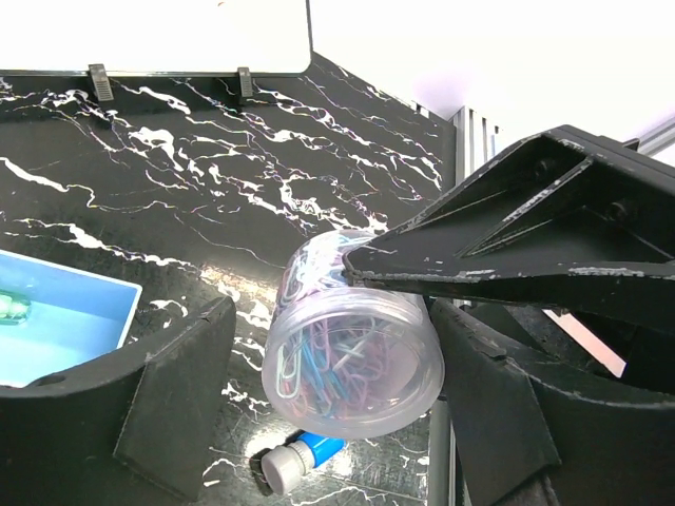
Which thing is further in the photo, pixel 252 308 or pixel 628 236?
pixel 252 308

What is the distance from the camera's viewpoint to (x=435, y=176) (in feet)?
1.926

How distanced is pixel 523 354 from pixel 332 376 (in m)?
0.065

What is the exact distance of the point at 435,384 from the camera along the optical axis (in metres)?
0.136

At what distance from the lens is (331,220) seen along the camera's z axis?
1.521 feet

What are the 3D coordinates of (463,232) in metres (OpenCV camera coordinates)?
(0.040, -0.008, 0.133)

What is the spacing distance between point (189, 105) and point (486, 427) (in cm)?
44.0

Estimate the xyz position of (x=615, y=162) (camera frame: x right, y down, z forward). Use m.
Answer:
(0.076, -0.026, 0.112)

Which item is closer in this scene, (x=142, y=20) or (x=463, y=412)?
(x=463, y=412)

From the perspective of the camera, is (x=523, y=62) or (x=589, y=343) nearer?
(x=589, y=343)

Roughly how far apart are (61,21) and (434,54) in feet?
1.609

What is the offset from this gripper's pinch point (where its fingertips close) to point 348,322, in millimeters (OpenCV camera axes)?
(5, 1, -22)

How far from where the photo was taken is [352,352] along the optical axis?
0.439 feet

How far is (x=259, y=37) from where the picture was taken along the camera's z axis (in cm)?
45.6

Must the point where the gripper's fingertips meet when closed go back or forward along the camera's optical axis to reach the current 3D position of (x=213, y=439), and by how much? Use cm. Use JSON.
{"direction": "forward", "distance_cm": 16.7}

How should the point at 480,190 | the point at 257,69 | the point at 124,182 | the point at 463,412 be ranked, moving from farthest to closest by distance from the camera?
the point at 257,69 → the point at 124,182 → the point at 480,190 → the point at 463,412

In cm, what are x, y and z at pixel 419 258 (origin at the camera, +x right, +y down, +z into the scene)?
(2.5, 0.1, 12.6)

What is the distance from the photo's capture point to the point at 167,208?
0.377 m

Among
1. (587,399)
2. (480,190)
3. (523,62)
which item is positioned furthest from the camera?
(523,62)

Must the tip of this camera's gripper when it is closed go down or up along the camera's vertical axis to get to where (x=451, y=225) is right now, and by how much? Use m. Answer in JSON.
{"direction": "up", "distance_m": 0.030}

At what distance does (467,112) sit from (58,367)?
2.179 feet

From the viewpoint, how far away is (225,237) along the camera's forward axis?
1.286 feet

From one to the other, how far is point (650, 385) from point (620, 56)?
2.144 ft

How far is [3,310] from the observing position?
0.277 metres

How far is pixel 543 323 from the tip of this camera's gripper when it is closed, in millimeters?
88

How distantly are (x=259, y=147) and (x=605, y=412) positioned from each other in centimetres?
44.6

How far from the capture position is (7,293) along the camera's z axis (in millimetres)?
282
